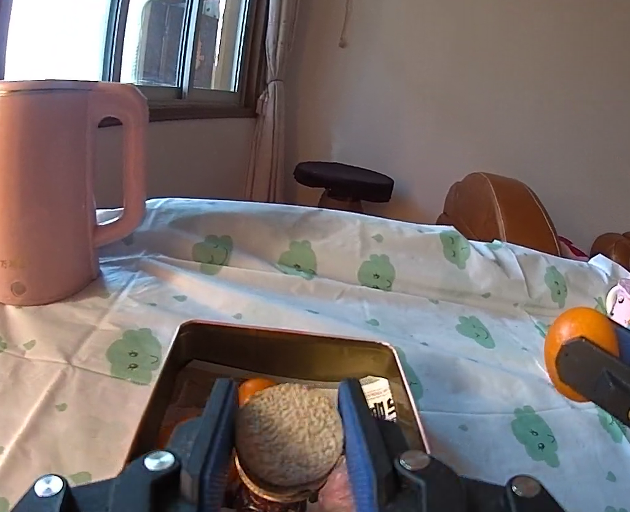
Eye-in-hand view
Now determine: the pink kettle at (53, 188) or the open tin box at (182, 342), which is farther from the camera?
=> pink kettle
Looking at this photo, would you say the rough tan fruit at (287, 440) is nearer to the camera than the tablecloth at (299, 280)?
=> yep
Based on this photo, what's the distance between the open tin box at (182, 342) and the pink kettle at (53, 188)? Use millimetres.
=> 196
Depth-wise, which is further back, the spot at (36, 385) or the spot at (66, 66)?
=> spot at (66, 66)
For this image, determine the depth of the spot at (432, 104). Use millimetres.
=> 2291
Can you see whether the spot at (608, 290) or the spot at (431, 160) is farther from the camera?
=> spot at (431, 160)
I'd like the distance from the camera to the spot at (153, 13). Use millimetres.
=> 1314
